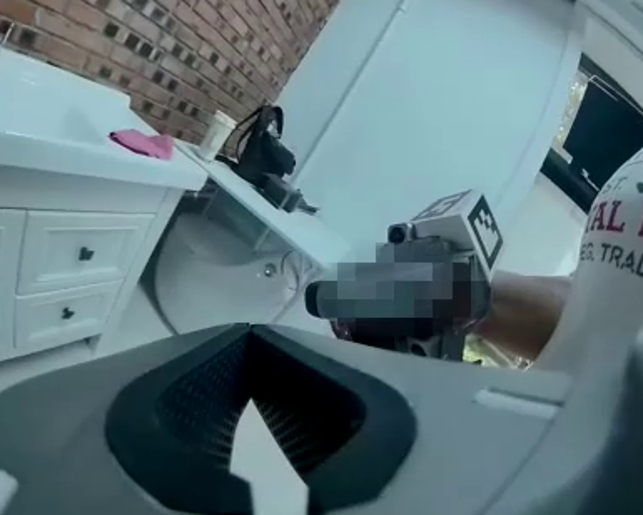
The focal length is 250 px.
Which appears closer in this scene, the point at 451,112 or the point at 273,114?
the point at 273,114

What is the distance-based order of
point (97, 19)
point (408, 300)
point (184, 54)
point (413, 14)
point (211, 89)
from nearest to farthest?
point (408, 300)
point (97, 19)
point (184, 54)
point (211, 89)
point (413, 14)

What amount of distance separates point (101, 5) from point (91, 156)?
2.178 feet

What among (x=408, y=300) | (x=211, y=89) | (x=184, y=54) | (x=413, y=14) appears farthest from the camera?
(x=413, y=14)

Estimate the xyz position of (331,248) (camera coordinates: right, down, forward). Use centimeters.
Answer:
(4.0, -3.6, 102.6)

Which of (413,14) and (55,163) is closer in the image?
(55,163)

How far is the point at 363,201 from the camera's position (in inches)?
56.16

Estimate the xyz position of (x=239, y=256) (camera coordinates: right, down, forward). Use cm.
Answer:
(-35.2, 0.4, 107.0)

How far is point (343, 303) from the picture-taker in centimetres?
18.2

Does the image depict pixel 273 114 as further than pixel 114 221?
Yes

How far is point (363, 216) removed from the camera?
56.58 inches

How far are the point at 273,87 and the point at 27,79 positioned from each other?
1352 mm

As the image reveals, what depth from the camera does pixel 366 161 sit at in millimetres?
1393

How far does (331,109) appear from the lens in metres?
1.384

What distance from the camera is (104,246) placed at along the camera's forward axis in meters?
0.458

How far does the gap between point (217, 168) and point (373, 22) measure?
4.733 feet

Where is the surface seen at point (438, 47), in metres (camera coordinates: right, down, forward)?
(0.801, -1.191, 1.204)

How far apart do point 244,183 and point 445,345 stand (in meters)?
0.969

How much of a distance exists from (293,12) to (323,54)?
0.366 metres

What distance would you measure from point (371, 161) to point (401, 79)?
1.776 feet

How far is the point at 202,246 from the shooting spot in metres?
1.036

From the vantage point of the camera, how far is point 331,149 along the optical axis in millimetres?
1419

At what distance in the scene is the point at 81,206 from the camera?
33.6cm
